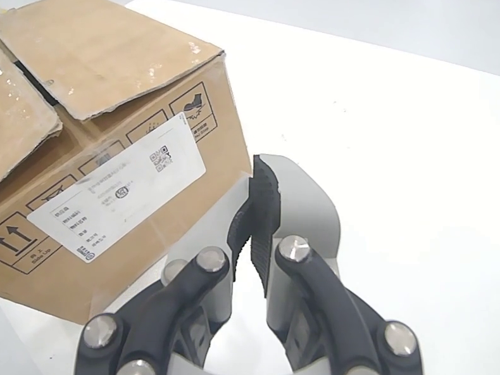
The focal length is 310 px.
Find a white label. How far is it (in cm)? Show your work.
Location: (94, 212)
Edge pixels: (55, 240), (195, 144)
Apparent span = √((195 - 55)² + (240 - 144)²) = 170 px
Physical span ≈ 12.7 cm
Distance = focal length · physical span / apparent span = 310 · 12.7 / 170 = 23.2 cm
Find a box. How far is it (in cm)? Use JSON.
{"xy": [41, 198], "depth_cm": 19.4}
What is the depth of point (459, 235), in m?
0.278
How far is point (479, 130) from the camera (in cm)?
34.1
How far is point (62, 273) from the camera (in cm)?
23.9
